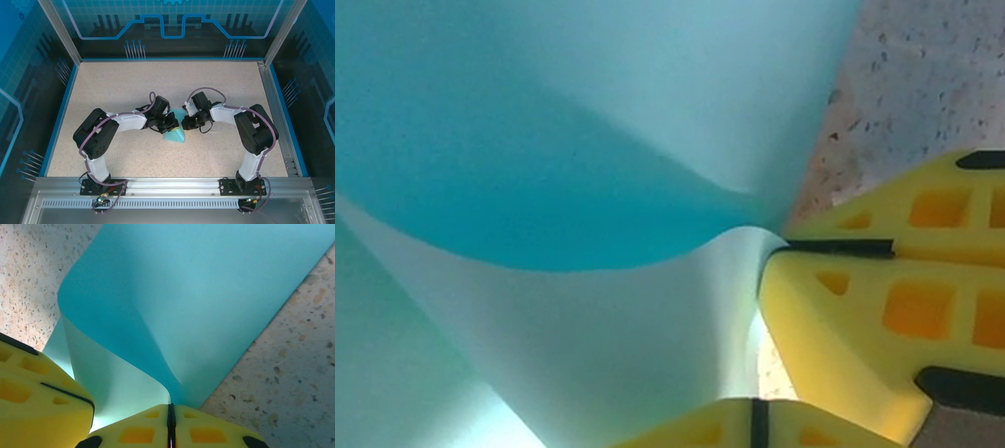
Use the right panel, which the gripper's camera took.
The gripper's vertical error to the paper located at x=541, y=25, expressed in its own frame, is 0.052m up.
The camera depth at the paper located at x=541, y=25 is 0.084m.
Relative to the jaws, the side-to-side position of the paper located at x=541, y=25 is 0.027m to the left.
